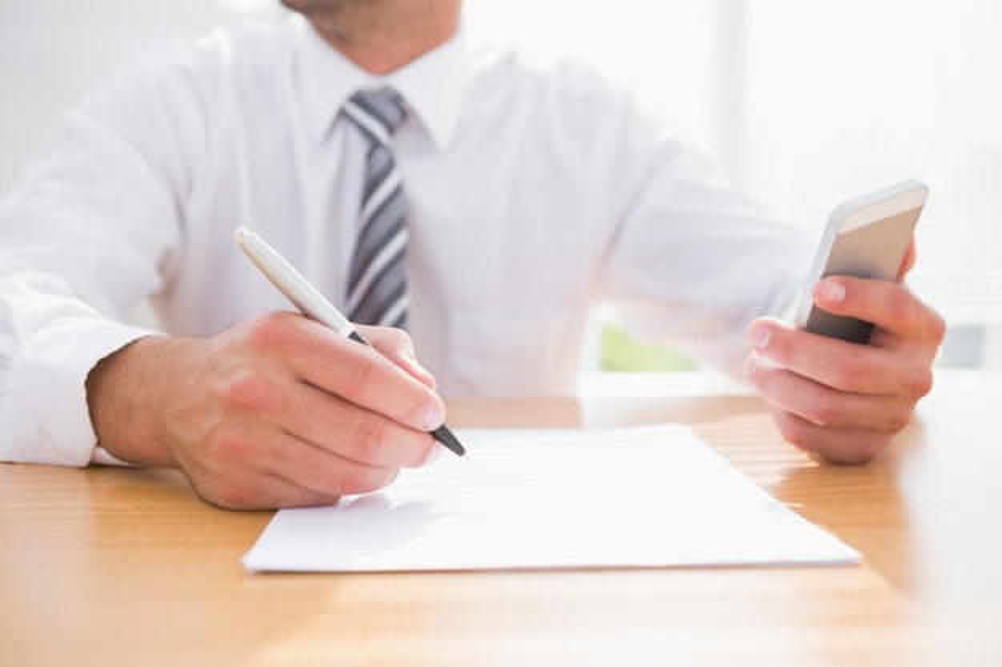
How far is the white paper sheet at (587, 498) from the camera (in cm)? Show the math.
Opposite edges: (242, 559), (851, 548)
Actual span ≈ 36.7 cm
Span in the image = sqrt((851 - 242)^2 + (559 - 548)^2) = 609 px
Focal length ≈ 960 px
Distance = focal length * actual span / span in the image = 960 * 36.7 / 609 = 57.9 cm
